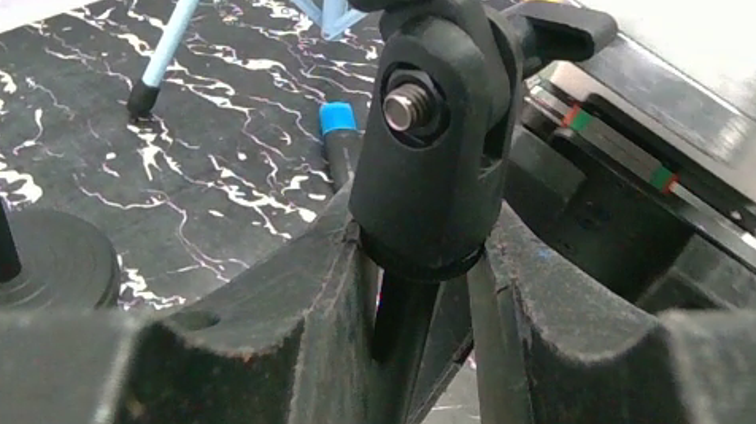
**From the camera's view, which side of the gripper is the blue cap at x=335, y=111 on, right or left? Return JSON.**
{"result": "left"}

**To tow the tall black stand at x=46, y=262 toward the nearer side edge of the picture, do you pull it right? Return JSON.**
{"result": "no"}

**If you stood in front of the camera looking at it, would the tall black stand at x=46, y=262 be on your right? Return JSON.**
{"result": "yes"}

